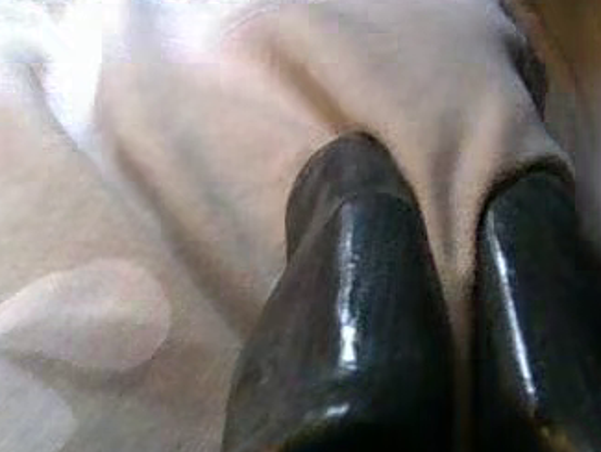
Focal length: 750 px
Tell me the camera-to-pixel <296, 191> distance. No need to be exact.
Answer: It's 0.09 metres away.
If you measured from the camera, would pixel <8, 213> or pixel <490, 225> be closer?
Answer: Pixel <490, 225> sits closer.
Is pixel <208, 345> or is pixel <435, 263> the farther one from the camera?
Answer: Pixel <208, 345> is deeper.
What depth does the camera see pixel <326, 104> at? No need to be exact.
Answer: I'd estimate 0.10 metres.
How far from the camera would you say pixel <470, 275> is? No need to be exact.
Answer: Pixel <470, 275> sits about 0.07 metres away.
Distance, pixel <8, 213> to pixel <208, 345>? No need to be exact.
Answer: About 0.04 metres, straight-line.
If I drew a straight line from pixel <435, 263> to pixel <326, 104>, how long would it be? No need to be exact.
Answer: Somewhere around 0.04 metres.
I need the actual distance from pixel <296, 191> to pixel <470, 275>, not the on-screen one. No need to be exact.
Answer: 0.03 metres or so.
